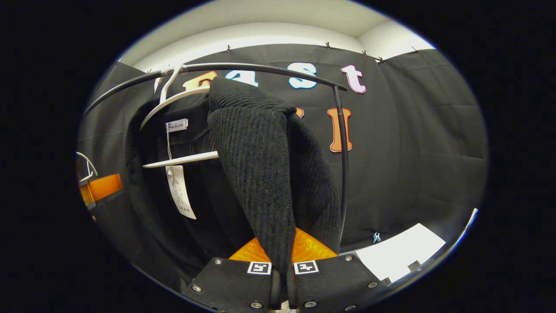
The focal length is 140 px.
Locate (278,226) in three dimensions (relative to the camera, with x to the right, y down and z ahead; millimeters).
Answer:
(0, 51, 84)

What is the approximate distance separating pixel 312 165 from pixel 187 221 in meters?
0.25

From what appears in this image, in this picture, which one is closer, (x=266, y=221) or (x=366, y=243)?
(x=266, y=221)

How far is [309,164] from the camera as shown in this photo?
0.420ft

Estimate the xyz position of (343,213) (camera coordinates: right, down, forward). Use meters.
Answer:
(0.222, 0.211, 0.408)

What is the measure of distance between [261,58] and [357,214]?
5.264ft

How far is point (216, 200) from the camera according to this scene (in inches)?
6.81

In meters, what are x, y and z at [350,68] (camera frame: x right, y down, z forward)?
(0.590, -0.857, 0.787)

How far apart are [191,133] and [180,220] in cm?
19.6

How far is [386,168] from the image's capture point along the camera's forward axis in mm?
889

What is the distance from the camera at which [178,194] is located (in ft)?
0.58

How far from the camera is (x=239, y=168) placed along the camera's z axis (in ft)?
0.29

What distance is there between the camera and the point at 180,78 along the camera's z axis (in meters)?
0.72

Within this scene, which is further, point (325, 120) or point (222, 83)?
point (325, 120)

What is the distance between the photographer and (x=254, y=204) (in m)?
0.09

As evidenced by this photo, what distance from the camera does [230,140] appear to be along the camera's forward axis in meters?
0.09

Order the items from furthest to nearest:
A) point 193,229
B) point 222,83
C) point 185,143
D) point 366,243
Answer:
point 366,243 → point 193,229 → point 185,143 → point 222,83

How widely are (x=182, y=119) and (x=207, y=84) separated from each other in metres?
0.92

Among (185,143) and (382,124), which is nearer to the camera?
(185,143)

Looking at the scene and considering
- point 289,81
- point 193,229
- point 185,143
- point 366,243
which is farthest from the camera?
point 366,243

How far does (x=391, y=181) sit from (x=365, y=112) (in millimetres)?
701

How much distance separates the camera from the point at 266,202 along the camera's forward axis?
86 millimetres

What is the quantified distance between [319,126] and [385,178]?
756 mm
